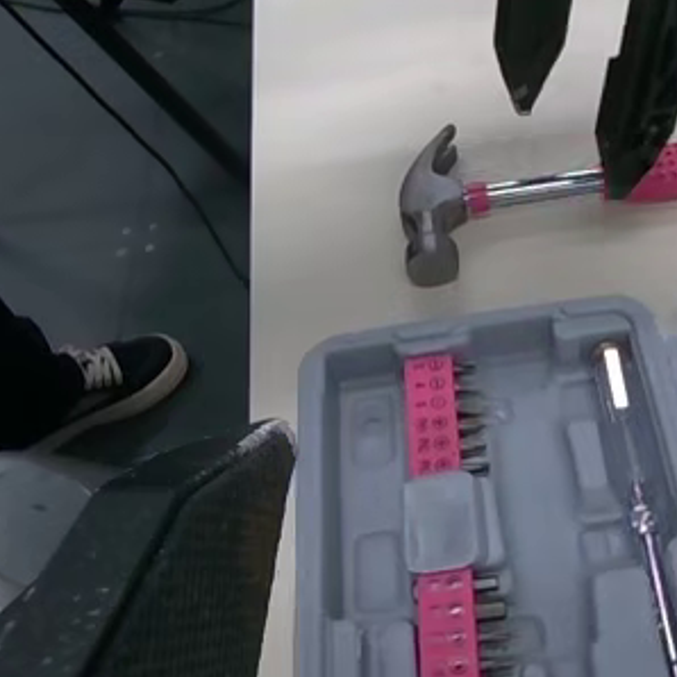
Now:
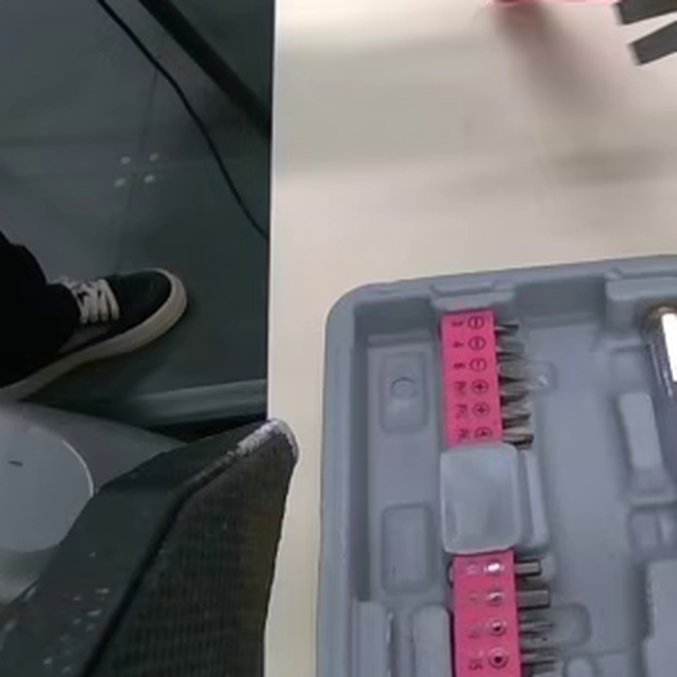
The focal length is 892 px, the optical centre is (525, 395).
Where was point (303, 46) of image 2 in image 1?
[278, 121]
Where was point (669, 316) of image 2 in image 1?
[610, 351]
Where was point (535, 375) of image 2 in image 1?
[492, 410]
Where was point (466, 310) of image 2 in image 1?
[426, 353]
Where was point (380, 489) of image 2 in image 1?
[352, 520]
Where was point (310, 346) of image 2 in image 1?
[287, 394]
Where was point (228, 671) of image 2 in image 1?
on the gripper
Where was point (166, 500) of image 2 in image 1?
on the gripper
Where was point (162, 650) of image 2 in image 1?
on the gripper
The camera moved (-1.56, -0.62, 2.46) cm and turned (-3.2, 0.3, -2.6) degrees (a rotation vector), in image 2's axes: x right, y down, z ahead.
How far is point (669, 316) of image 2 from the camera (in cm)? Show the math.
Same point in image 1: (610, 351)
Lens distortion: small
Without the rotation = (610, 351) rotated by (3.2, -0.3, 2.6) degrees = (609, 305)
Shift in x = 609 − 669 = -60 px
Pixels from centre = 609 − 525 = 84 px
Depth = (focal length × move right − pixels from centre × move ahead) / shift = (892 × (-1.56) − 84 × 2.46) / (-60) = (-1391.52 − 206.64) / (-60) = -1598.16 / (-60) = 26.6 cm
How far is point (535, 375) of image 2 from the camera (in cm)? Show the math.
Same point in image 1: (492, 410)
Lens distortion: small
Without the rotation = (492, 410) rotated by (3.2, -0.3, 2.6) degrees = (488, 359)
Shift in x = 488 − 535 = -47 px
Pixels from centre = 488 − 525 = -37 px
Depth = (focal length × move right − pixels from centre × move ahead) / shift = (892 × (-1.56) − (-37) × 2.46) / (-47) = (-1391.52 − (-91.02)) / (-47) = -1300.5 / (-47) = 27.7 cm
